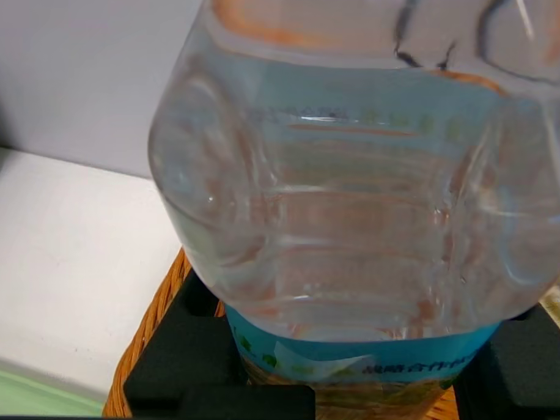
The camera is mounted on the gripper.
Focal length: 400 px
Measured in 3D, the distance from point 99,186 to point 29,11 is 13.9 centimeters.
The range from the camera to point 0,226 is 32.4 centimeters.
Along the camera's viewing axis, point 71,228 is 31.9 centimeters out.
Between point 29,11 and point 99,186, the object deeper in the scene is point 99,186.
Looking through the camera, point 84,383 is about 23.5 centimeters away.
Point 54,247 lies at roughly 30.9 centimeters from the camera.
